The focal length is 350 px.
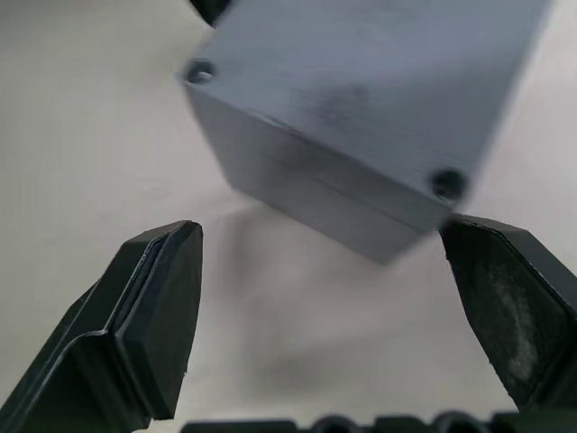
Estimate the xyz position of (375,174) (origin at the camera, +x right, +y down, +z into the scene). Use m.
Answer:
(0.016, -0.008, 0.068)

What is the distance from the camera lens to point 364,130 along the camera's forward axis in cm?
7.0

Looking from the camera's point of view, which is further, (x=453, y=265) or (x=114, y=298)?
(x=453, y=265)

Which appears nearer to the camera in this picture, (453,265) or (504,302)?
(504,302)

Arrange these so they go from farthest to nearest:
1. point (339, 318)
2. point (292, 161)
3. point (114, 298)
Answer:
point (339, 318)
point (292, 161)
point (114, 298)

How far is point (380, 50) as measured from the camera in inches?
3.00

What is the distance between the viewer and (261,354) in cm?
10.2

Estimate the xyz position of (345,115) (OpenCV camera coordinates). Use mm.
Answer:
(11, -20, 71)

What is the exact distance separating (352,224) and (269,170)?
0.083 ft

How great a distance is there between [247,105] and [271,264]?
0.06m

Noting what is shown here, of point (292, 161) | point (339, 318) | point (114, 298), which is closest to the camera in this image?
point (114, 298)

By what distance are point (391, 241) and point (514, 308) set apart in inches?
1.13

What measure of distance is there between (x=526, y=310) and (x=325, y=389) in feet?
0.19

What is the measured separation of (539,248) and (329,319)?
0.06 meters

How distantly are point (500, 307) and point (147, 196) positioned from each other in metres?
0.11

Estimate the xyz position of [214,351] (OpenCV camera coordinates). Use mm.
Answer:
(-22, 39, 102)

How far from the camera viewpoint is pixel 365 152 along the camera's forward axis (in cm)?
6.8

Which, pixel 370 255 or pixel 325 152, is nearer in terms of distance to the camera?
pixel 325 152

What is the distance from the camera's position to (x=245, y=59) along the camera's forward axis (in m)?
0.08

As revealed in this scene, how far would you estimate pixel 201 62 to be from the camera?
7.6 cm

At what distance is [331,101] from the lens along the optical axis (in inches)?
2.83

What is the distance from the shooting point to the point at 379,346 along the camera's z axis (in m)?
0.10

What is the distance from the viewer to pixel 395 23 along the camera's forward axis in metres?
0.08
